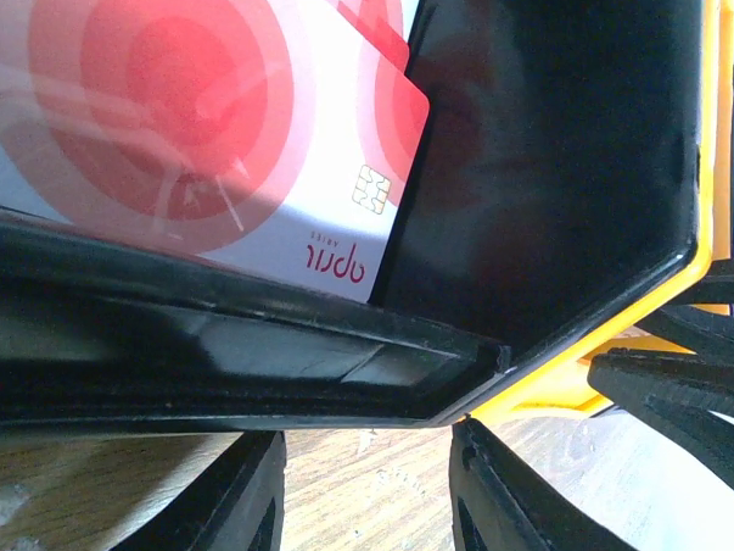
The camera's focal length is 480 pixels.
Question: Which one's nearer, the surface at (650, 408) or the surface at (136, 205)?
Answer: the surface at (136, 205)

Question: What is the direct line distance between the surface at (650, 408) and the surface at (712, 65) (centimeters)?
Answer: 8.9 cm

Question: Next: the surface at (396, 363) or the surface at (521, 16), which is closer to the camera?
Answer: the surface at (396, 363)

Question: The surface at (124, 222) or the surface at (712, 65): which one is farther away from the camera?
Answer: the surface at (712, 65)

